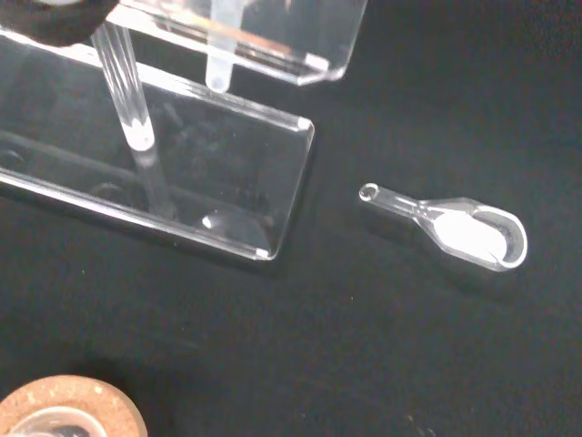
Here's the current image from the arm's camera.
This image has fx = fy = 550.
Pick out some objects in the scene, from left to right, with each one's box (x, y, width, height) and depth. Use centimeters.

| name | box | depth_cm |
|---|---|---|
| clear acrylic rack | [0, 0, 366, 260] | 34.1 |
| glass weighing funnel | [359, 183, 168, 88] | 34.3 |

